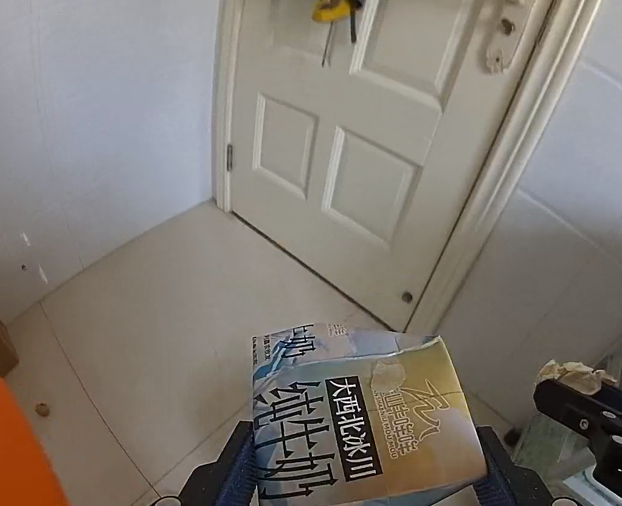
the spot at pixel [89, 59] distance to camera: 24.4 inches
deeper object, the spot at pixel [470, 439] vs the spot at pixel [89, 184]: the spot at pixel [89, 184]
distance the spot at pixel [470, 439] to the spot at pixel [89, 59]: 34.5 inches
farther from lens, the spot at pixel [147, 216] or the spot at pixel [339, 362]: the spot at pixel [147, 216]
depth at the spot at pixel [167, 89]: 30.3 inches
the spot at pixel [68, 214] depth value: 30.9 inches
line length the spot at pixel [68, 214] to the spot at pixel [339, 362]: 35.9 inches
